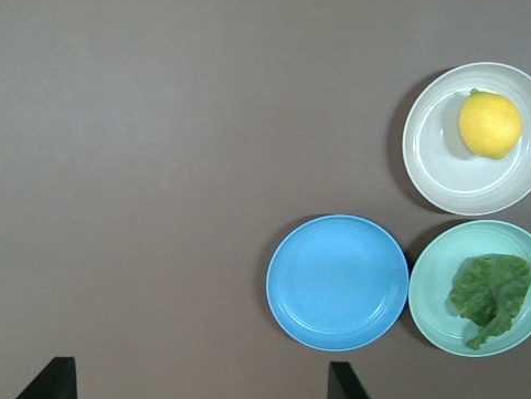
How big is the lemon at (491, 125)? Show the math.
Physical size ≈ 7.3 cm
Edge pixels: (460, 115), (520, 135)
Apparent size = √((520 - 460)² + (135 - 115)²) = 63 px
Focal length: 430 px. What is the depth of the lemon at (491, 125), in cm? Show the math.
Distance from the camera = focal length × physical size / apparent size = 430 × 7.3 / 63 = 49.8 cm
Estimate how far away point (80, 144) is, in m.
0.602
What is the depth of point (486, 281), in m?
0.584
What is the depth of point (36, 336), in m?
0.652
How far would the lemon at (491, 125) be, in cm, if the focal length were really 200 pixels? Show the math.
Distance from the camera = focal length × physical size / apparent size = 200 × 7.3 / 63 = 23.2 cm
